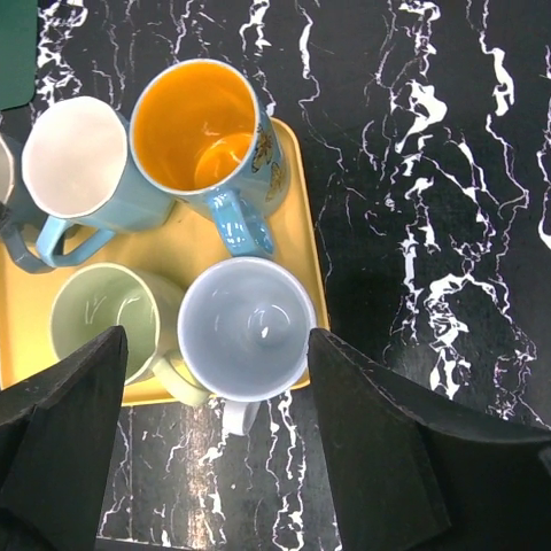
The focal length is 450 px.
- If a spotlight crossed the photo starting at the left edge, would it light the yellow tray @ column 187, row 240 before or after lighting the centre?
- before
- If only the left half of the picture were blacked out, would the yellow tray @ column 187, row 240 be mostly blacked out too?
- yes
